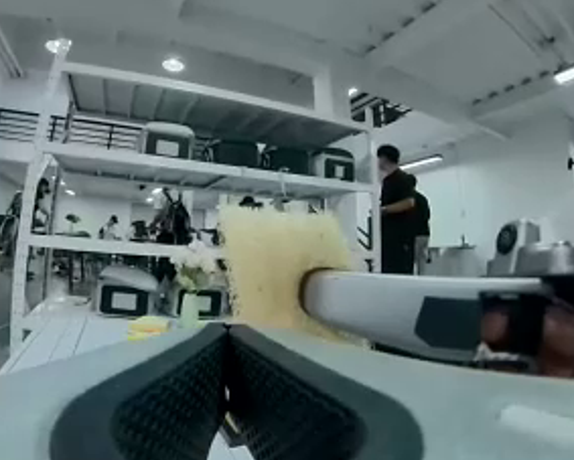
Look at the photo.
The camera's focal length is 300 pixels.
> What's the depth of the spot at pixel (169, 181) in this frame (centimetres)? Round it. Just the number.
188
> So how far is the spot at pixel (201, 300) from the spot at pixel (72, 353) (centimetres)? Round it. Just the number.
98
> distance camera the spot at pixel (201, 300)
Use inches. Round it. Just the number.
62
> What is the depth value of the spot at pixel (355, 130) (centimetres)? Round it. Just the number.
202
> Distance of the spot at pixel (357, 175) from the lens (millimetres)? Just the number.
2164
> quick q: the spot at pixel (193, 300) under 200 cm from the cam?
yes
